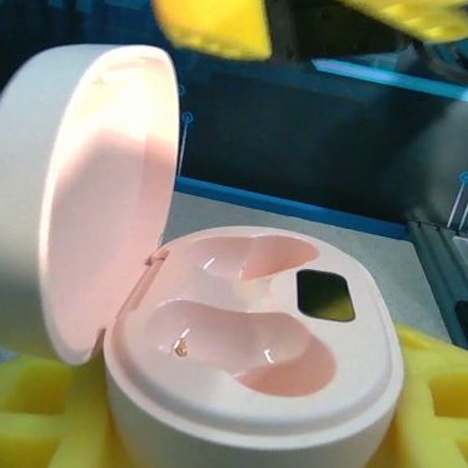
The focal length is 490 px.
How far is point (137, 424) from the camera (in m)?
0.05
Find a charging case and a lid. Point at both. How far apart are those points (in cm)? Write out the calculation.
Charging case: pixel (238, 366), depth ≈ 6.3 cm
Lid: pixel (70, 193), depth ≈ 6.6 cm
Gap in the image plane ≈ 3.2 cm
Depth gap = 6.6 - 6.3 = 0.3 cm
Distance = √(gap in the image plane² + depth gap²) = √(3.2² + 0.3²) = 3.2 cm
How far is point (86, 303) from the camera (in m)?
0.07
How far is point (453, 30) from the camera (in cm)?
14.4
